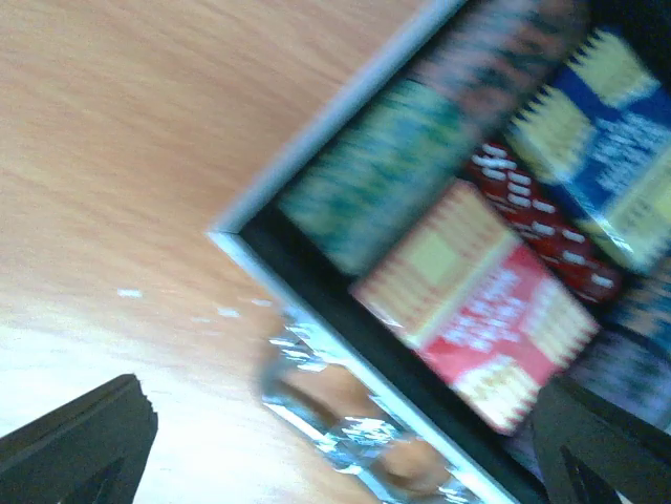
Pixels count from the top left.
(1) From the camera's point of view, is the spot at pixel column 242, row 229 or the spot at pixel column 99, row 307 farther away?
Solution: spot at pixel column 99, row 307
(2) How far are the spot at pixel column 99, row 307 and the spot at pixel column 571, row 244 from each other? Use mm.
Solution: 211
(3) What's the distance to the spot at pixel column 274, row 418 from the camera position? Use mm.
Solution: 185
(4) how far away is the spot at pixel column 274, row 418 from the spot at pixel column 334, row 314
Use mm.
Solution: 64
